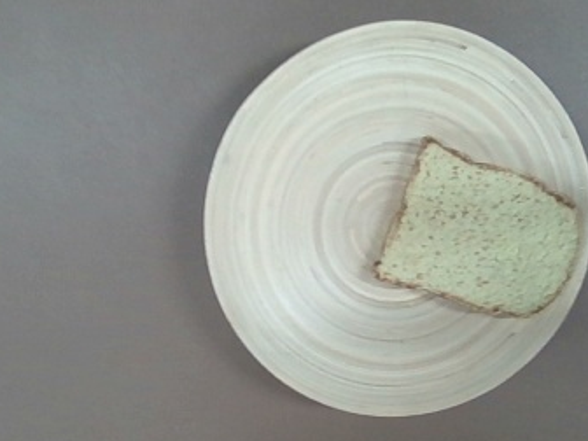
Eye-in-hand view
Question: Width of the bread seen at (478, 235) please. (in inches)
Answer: roughly 5.5 in

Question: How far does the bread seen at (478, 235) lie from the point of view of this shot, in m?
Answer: roughly 0.529 m

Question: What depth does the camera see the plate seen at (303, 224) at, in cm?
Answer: roughly 54.4 cm

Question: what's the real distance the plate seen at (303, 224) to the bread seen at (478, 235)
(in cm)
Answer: roughly 13.8 cm

